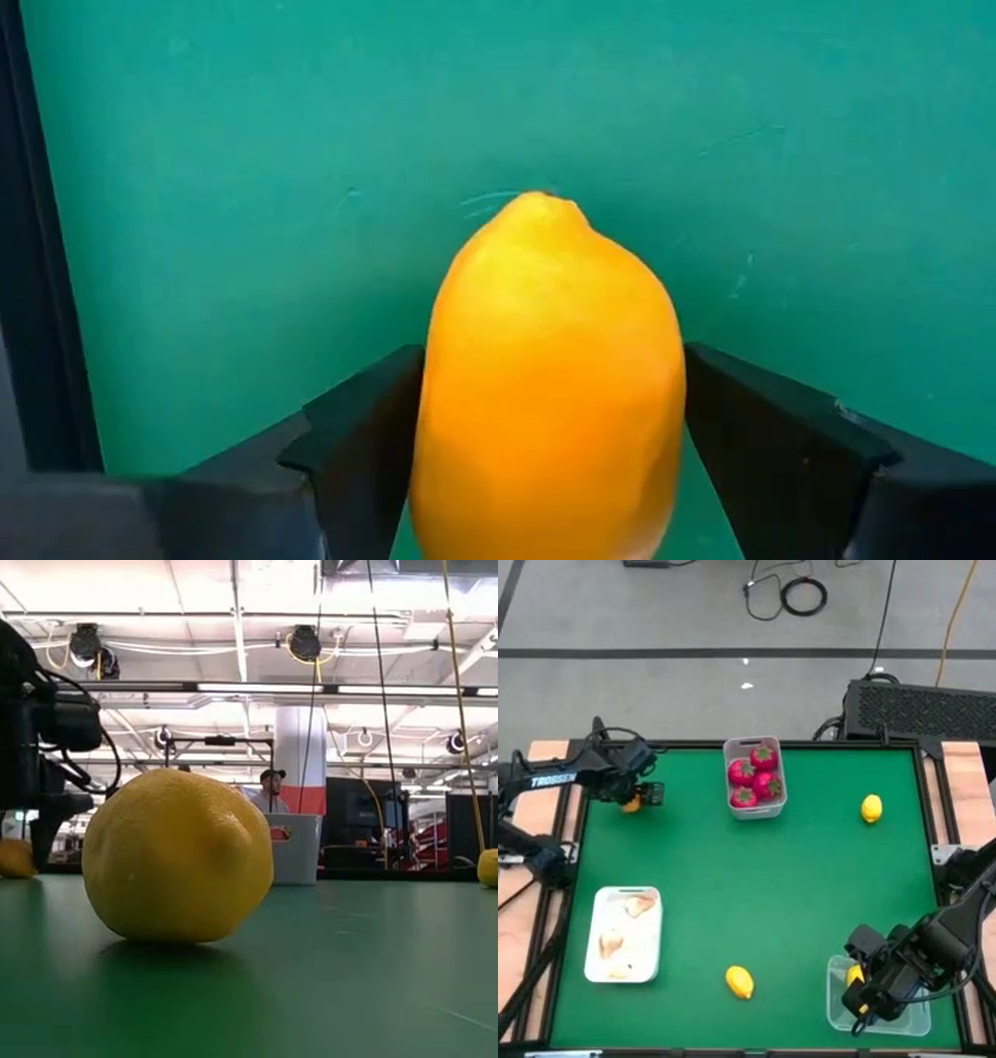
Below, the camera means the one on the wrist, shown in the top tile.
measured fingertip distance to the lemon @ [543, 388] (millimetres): 31
